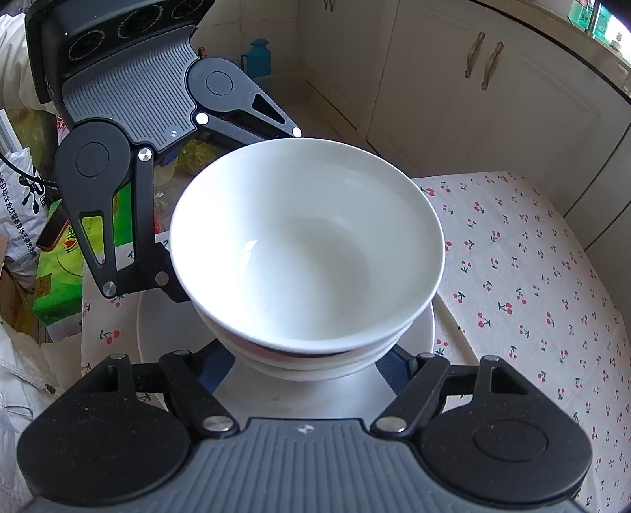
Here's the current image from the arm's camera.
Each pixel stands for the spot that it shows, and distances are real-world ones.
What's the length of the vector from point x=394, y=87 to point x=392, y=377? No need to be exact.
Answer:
The straight-line distance between point x=394, y=87 and point x=392, y=377 is 1.00 metres.
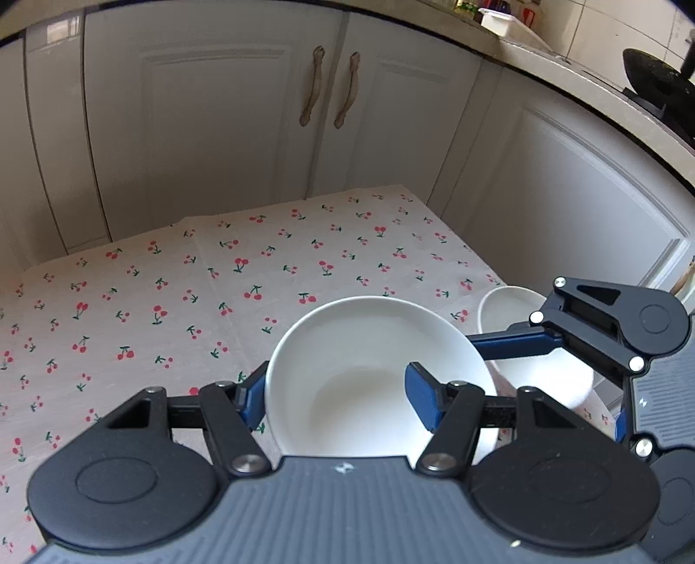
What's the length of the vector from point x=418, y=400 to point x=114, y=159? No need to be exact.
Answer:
The straight-line distance between point x=418, y=400 and point x=114, y=159 is 0.48 metres.
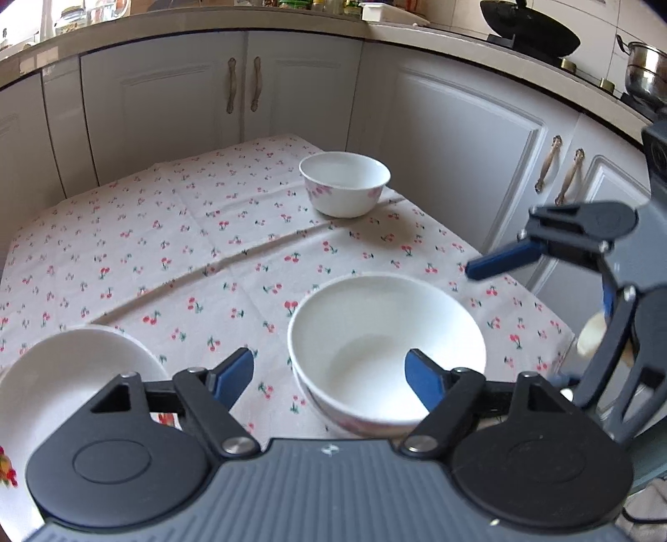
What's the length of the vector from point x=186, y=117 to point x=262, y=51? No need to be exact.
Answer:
The straight-line distance between point x=186, y=117 and point x=262, y=51 is 0.24 metres.
